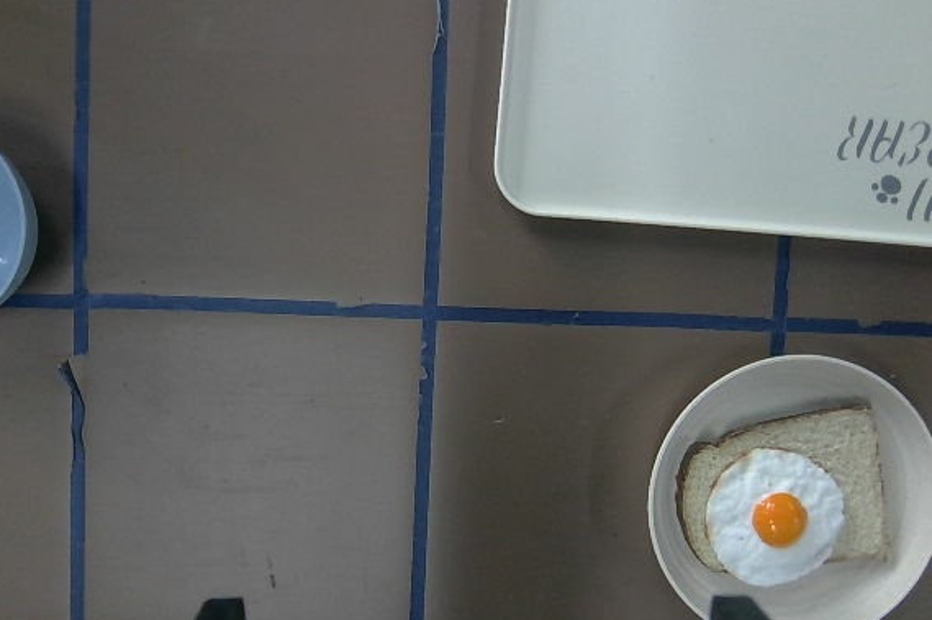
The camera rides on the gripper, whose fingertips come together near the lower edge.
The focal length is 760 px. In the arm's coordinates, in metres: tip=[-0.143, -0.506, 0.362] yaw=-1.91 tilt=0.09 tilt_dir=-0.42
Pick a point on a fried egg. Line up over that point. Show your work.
Fried egg: pixel (773, 506)
Going straight down, the gripper lands at: (431, 415)
Error right in the picture ≈ 0.222 m
Error up in the picture ≈ -0.061 m
Picture right, in the arm's axes = (cos(yaw), sin(yaw)) = (cos(-1.91), sin(-1.91)) = (-0.333, -0.943)
Picture up, in the arm's axes = (-sin(yaw), cos(yaw)) = (0.943, -0.333)
Move = error right × picture right + error up × picture up = 0.222 × (-0.333, -0.943) + (-0.061) × (0.943, -0.333) = (-0.131, -0.189) m
New position = tip + move = (-0.143, -0.506) + (-0.131, -0.189) = (-0.274, -0.695) m
Distance to move = √((-0.131)² + (-0.189)²) = 0.230 m
Lined up already (within 0.02 m)? 0.230 ≥ 0.02, so no
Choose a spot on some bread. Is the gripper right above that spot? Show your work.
Bread: pixel (836, 439)
Going straight down, the gripper lands at: (431, 415)
Error right in the picture ≈ 0.270 m
Error up in the picture ≈ -0.019 m
Picture right, in the arm's axes = (cos(yaw), sin(yaw)) = (cos(-1.91), sin(-1.91)) = (-0.333, -0.943)
Picture up, in the arm's axes = (-sin(yaw), cos(yaw)) = (0.943, -0.333)
Move = error right × picture right + error up × picture up = 0.270 × (-0.333, -0.943) + (-0.019) × (0.943, -0.333) = (-0.108, -0.248) m
New position = tip + move = (-0.143, -0.506) + (-0.108, -0.248) = (-0.251, -0.754) m
Distance to move = √((-0.108)² + (-0.248)²) = 0.270 m
Lined up (within 0.02 m)? 0.270 ≥ 0.02, so no
